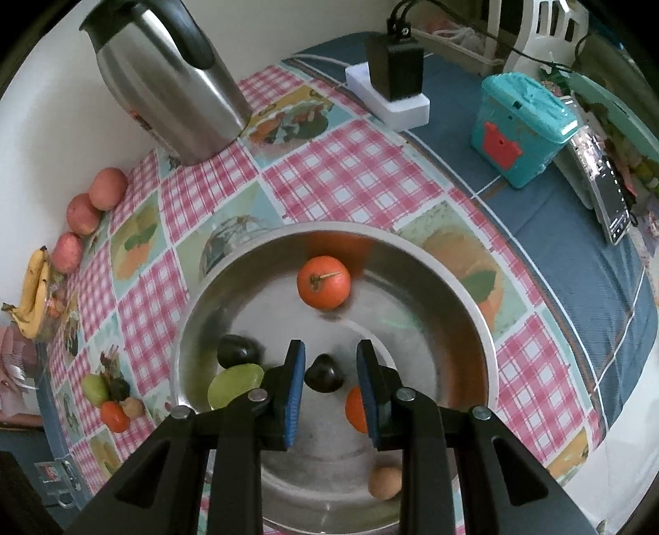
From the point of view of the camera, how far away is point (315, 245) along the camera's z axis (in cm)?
17.4

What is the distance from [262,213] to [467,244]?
174 mm

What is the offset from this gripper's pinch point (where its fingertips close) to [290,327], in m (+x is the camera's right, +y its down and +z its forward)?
(-0.029, -0.003, 0.056)

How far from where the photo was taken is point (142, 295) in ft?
0.746

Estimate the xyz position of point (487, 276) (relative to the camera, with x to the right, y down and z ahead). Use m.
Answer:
(0.119, -0.005, 0.163)

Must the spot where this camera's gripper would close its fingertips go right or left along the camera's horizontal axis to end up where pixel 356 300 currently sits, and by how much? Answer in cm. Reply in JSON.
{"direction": "right", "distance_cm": 1.9}

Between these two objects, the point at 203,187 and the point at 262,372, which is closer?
the point at 262,372

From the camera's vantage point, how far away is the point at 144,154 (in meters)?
0.307

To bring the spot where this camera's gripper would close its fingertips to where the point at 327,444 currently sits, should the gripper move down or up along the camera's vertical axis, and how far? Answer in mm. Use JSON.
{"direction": "down", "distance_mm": 82}

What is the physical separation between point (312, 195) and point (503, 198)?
0.171m

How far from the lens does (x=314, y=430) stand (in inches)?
6.41

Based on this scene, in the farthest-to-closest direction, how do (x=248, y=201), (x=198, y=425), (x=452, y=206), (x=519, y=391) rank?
(x=248, y=201) > (x=452, y=206) > (x=519, y=391) > (x=198, y=425)

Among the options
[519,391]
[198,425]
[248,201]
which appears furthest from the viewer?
[248,201]

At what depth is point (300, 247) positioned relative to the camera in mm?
176

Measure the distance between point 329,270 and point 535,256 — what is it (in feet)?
0.563

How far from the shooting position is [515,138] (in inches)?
5.19

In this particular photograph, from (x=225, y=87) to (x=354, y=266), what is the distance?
247 mm

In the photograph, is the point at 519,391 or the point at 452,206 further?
the point at 452,206

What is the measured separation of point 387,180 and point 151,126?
0.851ft

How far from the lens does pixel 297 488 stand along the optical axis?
0.149 metres

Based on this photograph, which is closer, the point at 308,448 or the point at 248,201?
the point at 308,448

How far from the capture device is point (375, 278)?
0.574ft

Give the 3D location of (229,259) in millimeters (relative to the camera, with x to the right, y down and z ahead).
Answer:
(-72, -17, 173)

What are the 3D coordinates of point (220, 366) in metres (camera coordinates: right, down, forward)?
(-0.088, 0.068, 0.186)

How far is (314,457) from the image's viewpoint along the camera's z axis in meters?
0.157

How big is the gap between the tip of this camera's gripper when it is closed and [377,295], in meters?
0.064

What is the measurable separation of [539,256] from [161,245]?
37.2 centimetres
